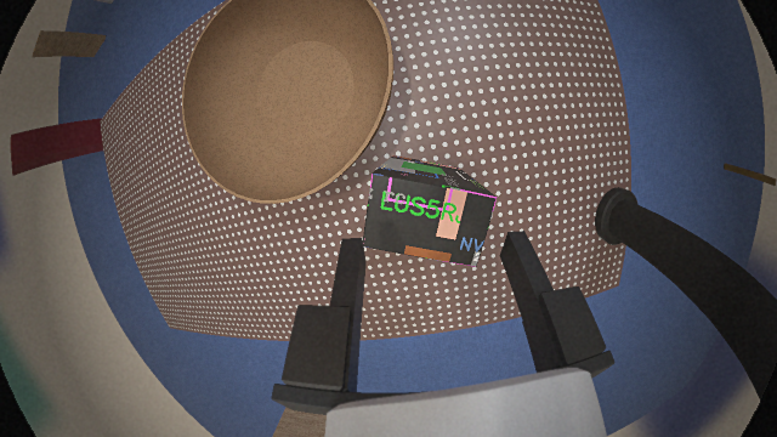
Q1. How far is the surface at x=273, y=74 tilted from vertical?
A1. 90 degrees.

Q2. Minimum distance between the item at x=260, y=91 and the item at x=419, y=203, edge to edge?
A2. 0.9 in.

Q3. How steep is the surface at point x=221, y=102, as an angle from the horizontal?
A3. 56 degrees.

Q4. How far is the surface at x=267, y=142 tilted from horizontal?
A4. 36 degrees.

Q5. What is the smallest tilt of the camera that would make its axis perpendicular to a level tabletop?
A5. 19 degrees.

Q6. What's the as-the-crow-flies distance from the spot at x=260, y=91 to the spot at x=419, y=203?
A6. 11.5 in.

